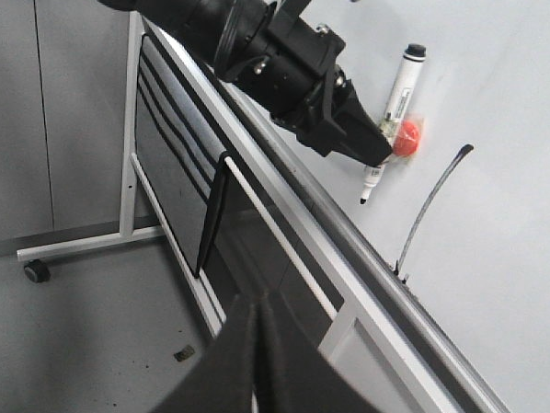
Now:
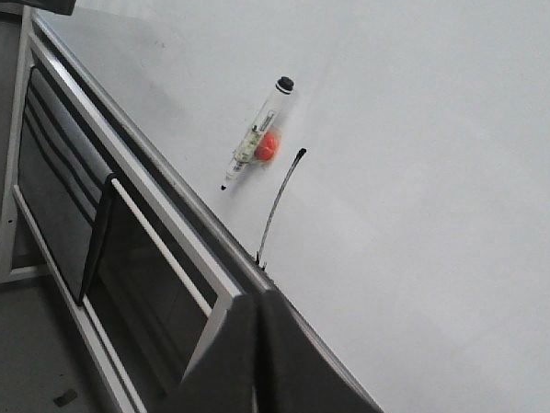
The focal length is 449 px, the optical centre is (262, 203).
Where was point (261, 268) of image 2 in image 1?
[401, 280]
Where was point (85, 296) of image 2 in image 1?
[201, 270]
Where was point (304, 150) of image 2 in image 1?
[471, 147]
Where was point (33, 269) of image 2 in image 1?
[152, 230]
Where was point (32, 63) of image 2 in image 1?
[143, 31]
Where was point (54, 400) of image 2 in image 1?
[174, 355]
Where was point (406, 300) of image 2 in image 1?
out of view
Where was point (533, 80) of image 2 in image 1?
out of view
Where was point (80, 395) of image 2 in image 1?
[197, 352]
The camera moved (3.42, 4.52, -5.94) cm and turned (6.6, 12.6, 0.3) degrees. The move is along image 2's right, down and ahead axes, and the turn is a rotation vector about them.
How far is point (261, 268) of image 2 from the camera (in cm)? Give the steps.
Match in image 1: (401, 280)
Lens distortion: small
With the camera's turn undone = (401, 280) rotated by (-6.6, -12.6, -0.3) degrees = (301, 330)
Parallax in y = 330 - 268 = 62 px
Pixels from centre = 330 - 203 = 127 px
Depth = (focal length * move down - pixels from centre * move ahead) / parallax = (449 * 4.52 - 127 * (-5.94)) / 62 = (2029.48 - (-754.38)) / 62 = 2783.86 / 62 = 44.9 cm
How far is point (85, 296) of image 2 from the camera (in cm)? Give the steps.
Match in image 1: (201, 270)
Lens distortion: small
With the camera's turn undone = (201, 270) rotated by (-6.6, -12.6, -0.3) degrees = (93, 330)
Parallax in y = 330 - 296 = 34 px
Pixels from centre = 330 - 203 = 127 px
Depth = (focal length * move down - pixels from centre * move ahead) / parallax = (449 * 4.52 - 127 * (-5.94)) / 34 = (2029.48 - (-754.38)) / 34 = 2783.86 / 34 = 81.9 cm
